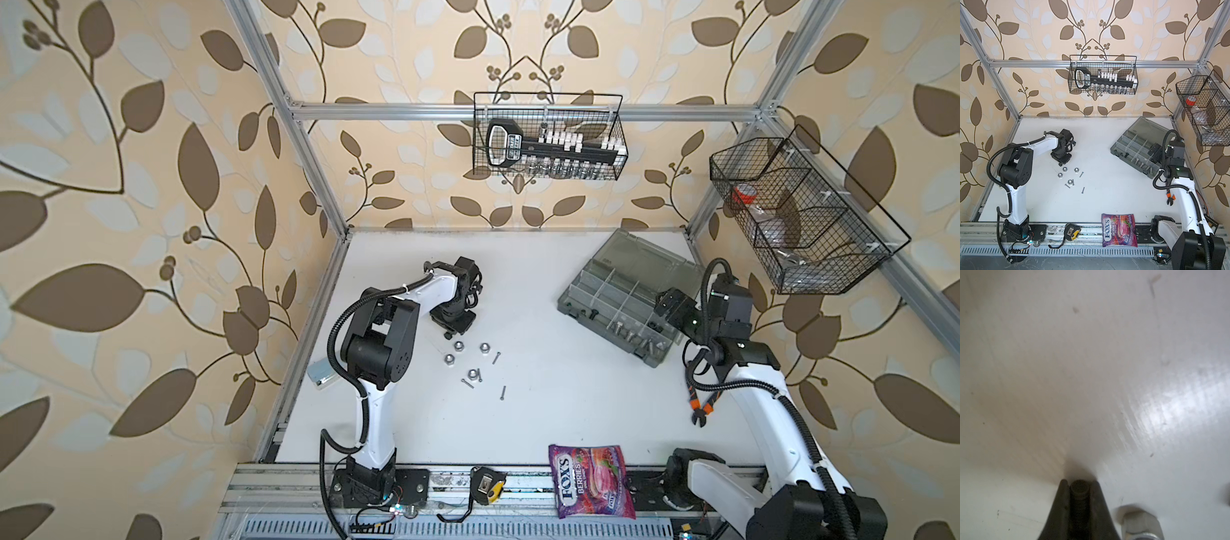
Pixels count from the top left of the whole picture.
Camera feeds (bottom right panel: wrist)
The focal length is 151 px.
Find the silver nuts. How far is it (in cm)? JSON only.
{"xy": [1141, 525], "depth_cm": 10.0}
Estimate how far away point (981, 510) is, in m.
0.13
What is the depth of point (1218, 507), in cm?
9.5
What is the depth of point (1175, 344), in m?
0.06
